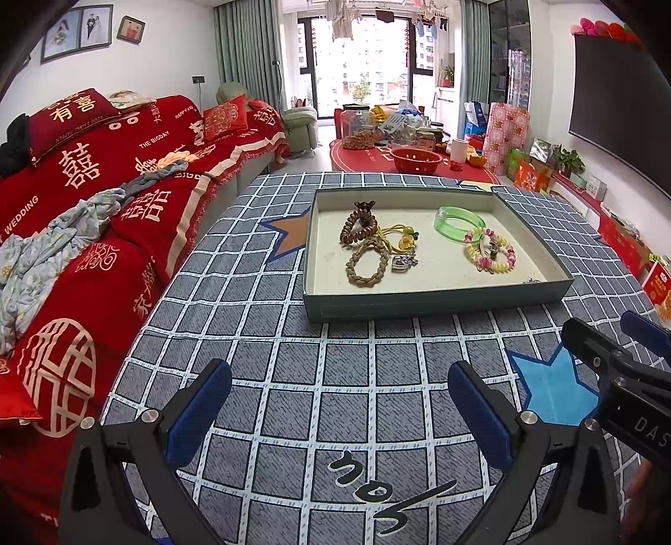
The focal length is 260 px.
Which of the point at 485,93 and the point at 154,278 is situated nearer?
the point at 154,278

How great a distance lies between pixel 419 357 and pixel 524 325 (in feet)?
0.39

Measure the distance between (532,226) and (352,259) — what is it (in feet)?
1.09

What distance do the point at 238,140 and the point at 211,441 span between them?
1.77 metres

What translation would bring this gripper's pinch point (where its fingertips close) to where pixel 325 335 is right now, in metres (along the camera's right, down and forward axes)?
(-0.011, 0.005, 0.083)

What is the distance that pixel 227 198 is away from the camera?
1.21 meters

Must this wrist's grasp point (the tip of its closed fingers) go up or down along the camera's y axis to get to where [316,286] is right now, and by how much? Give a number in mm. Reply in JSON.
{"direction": "up", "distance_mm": 35}

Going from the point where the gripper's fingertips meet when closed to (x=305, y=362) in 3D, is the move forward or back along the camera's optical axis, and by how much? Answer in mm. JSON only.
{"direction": "forward", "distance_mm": 65}

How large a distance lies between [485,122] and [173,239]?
3.23 m

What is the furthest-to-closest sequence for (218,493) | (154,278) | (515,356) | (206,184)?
(206,184) → (154,278) → (515,356) → (218,493)

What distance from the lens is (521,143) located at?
178.8 cm

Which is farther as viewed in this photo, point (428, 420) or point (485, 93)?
point (485, 93)

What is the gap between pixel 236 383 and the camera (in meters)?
0.18

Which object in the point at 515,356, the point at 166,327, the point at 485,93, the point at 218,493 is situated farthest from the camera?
the point at 485,93

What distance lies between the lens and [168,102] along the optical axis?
127.0 cm

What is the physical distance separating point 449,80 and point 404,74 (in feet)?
2.64

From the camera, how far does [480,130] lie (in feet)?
7.51

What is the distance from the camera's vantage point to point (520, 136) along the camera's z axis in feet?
5.74

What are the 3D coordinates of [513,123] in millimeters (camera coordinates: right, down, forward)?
(1679, -1574, 1682)

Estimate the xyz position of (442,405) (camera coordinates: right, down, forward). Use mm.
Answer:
(74, 85, 162)

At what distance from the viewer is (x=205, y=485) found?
4.76 inches

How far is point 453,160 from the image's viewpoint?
87.7 cm

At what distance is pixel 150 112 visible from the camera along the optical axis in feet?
3.61

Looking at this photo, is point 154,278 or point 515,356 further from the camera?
point 154,278

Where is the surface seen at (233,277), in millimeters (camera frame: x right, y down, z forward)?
(-119, -11, 278)

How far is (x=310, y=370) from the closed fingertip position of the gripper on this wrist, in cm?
6.9

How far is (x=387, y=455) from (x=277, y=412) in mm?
82
